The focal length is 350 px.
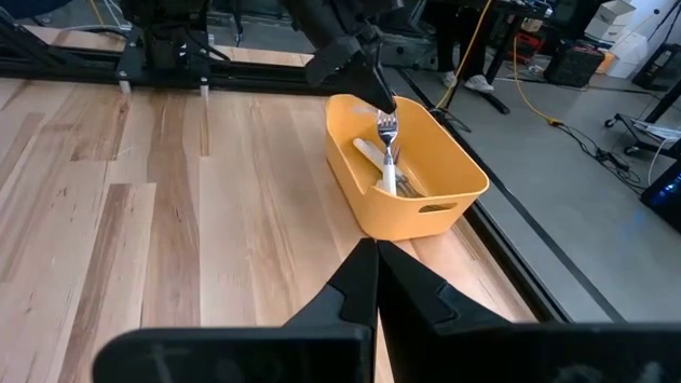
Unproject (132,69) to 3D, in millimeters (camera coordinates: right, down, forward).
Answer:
(-298, -175, 503)

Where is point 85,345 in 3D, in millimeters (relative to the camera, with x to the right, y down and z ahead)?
(-185, 112, 254)

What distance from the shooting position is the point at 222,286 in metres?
0.312

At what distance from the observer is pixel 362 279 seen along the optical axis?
76mm

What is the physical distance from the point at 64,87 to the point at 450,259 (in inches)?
21.95

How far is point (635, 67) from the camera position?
177.06 inches

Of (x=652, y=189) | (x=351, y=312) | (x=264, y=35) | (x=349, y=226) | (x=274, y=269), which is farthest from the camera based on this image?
(x=264, y=35)

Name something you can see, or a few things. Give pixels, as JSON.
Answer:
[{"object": "white fork", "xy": [387, 154]}]

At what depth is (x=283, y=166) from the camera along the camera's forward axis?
17.95 inches

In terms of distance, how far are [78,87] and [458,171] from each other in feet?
1.728

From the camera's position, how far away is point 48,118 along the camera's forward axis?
429 mm

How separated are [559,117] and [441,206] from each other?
11.489 feet

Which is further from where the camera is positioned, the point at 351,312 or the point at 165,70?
the point at 165,70

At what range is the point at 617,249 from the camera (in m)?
1.904

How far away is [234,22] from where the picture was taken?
10.076ft

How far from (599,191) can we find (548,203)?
0.558 metres

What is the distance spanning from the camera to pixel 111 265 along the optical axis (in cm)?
30.4

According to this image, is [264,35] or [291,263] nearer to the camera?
[291,263]
